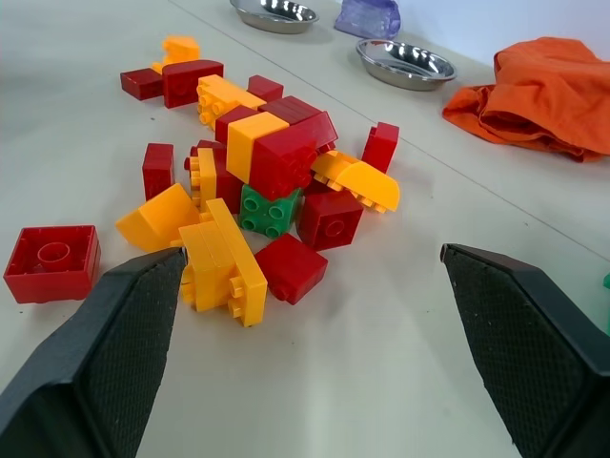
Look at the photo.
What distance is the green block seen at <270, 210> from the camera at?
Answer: 20.6 cm
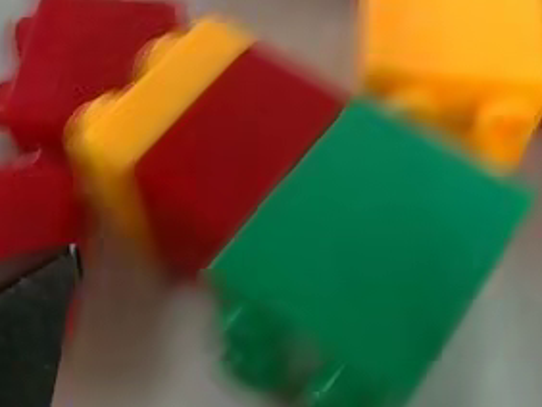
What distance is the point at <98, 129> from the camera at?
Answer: 11.2 cm
